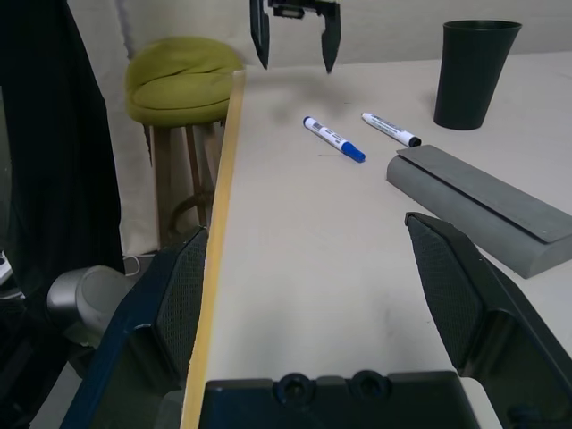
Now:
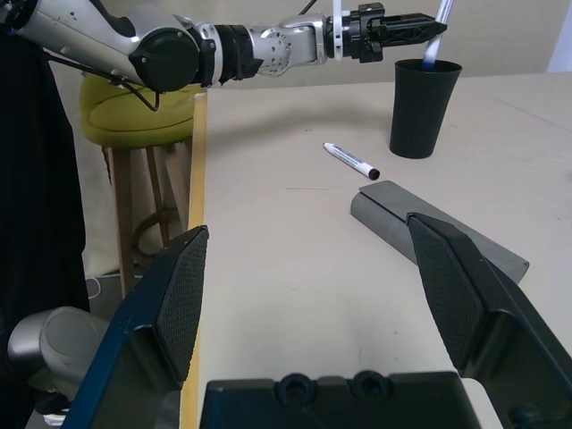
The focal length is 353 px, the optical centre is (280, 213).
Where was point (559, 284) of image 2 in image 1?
out of view
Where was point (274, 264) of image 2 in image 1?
[302, 224]
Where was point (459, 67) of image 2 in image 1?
[518, 24]
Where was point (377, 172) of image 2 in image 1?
[418, 140]
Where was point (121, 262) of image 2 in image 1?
[159, 242]
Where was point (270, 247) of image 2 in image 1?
[299, 208]
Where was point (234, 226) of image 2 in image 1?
[263, 188]
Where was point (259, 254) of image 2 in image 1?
[287, 214]
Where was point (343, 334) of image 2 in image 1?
[372, 294]
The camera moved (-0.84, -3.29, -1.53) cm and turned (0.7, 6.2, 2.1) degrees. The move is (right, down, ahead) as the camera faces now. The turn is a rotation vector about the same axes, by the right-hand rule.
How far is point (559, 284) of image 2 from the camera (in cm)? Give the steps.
In image 1: out of view, so can't triangulate
Depth ≈ 29.4 cm
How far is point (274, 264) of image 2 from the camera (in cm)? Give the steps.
In image 1: (302, 224)
Lens distortion: small
Corrected for the turn = (302, 224) rotated by (-0.7, -6.2, -2.1) degrees = (264, 228)
Parallax in y = 228 - 264 = -36 px
Pixels from centre = 228 - 213 = 15 px
Depth = (focal length × move down - pixels from centre × move ahead) / parallax = (353 × (-3.29) - 15 × (-1.53)) / (-36) = (-1161.37 - (-22.95)) / (-36) = -1138.42 / (-36) = 31.6 cm
